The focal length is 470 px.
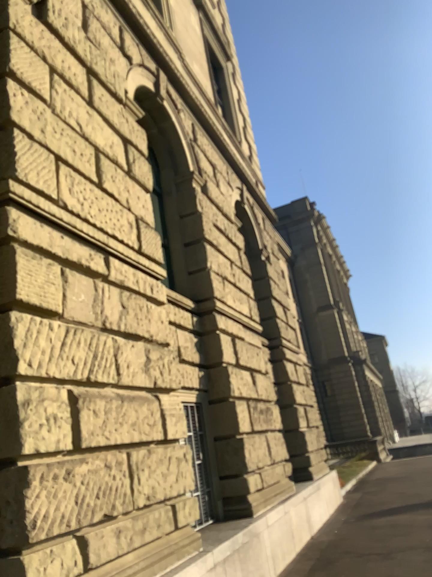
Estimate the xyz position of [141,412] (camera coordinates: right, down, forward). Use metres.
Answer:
(-0.68, 1.21, 4.38)

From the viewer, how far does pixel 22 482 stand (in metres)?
2.94

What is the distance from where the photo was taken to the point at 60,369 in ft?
11.5

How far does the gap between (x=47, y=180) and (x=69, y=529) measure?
2677mm

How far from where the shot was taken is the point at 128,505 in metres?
3.76

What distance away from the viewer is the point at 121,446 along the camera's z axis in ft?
13.0

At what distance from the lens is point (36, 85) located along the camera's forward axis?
170 inches

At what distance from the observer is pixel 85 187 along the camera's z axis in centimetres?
457

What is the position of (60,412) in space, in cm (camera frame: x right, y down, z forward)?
(-110, 93, 337)

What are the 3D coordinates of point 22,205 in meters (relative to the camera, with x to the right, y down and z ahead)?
(-1.46, -0.59, 3.58)

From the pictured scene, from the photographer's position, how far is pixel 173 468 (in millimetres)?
4691

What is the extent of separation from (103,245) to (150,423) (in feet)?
5.80

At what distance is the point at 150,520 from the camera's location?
13.2ft

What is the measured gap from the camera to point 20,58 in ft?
13.7

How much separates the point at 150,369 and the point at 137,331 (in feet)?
1.35
